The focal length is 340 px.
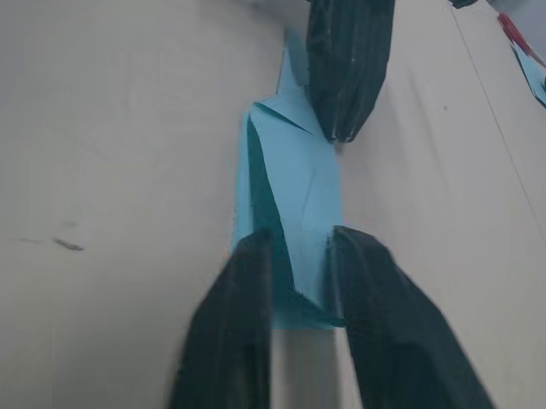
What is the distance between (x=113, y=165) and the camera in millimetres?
99

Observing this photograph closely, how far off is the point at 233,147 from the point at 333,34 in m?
0.06

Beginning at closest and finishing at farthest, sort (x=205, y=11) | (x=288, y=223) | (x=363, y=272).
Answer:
1. (x=363, y=272)
2. (x=288, y=223)
3. (x=205, y=11)

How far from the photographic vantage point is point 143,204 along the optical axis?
0.10 meters

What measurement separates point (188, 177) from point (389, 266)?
2.63 inches

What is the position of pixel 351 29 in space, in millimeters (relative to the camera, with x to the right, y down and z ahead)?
(30, -67, 129)

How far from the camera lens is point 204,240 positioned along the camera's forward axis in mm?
102

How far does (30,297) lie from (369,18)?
0.14 meters

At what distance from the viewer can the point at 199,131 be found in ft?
0.39

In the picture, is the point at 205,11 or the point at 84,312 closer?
the point at 84,312

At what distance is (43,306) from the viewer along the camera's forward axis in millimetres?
77

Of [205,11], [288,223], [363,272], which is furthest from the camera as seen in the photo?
[205,11]

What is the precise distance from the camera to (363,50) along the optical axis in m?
0.13

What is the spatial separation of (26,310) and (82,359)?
0.054ft

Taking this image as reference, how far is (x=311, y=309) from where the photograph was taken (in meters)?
0.09

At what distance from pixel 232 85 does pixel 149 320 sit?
0.10 m

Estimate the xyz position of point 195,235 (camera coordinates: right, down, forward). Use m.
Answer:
(-0.023, 0.009, 0.102)

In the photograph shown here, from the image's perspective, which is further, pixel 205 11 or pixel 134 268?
pixel 205 11

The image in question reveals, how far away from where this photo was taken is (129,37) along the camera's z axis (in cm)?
12.3

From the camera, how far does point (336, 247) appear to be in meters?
0.09

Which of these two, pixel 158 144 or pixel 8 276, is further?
pixel 158 144

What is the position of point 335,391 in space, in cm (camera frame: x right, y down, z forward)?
(1.8, 5.5, 9.9)

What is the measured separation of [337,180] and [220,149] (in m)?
0.05
